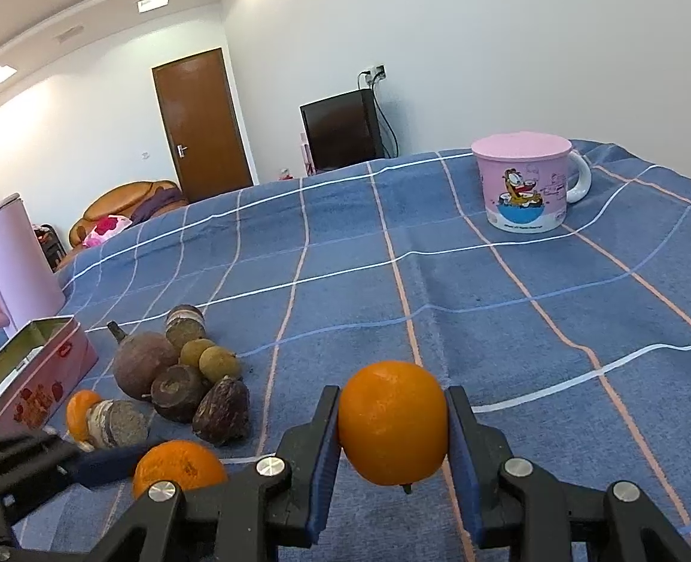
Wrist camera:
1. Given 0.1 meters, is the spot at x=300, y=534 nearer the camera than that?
Yes.
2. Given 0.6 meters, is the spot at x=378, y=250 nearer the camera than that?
Yes.
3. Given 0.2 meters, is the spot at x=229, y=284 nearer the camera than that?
No.
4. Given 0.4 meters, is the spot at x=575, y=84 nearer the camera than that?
No.
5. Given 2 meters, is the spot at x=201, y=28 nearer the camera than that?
No.
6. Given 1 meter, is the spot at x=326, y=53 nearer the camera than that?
No.
